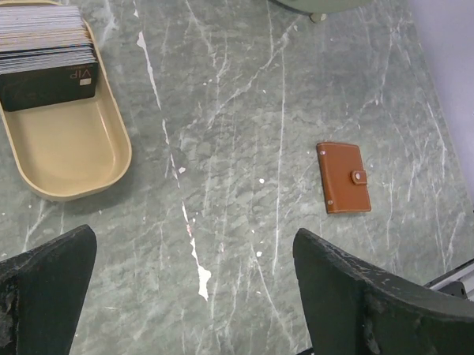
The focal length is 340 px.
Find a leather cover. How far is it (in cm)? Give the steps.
Pixel: (341, 166)
Opposite edges: (338, 143), (349, 211)
Apparent span = √((349 - 338)² + (211 - 143)²) = 69 px
True span ≈ 10.3 cm
Distance from the camera = focal length · true span / apparent span = 340 · 10.3 / 69 = 50.8 cm
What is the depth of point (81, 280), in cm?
13.4
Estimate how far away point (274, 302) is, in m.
0.426
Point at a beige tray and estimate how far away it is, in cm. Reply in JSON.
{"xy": [66, 136], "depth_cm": 34.9}
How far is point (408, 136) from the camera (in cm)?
61.5
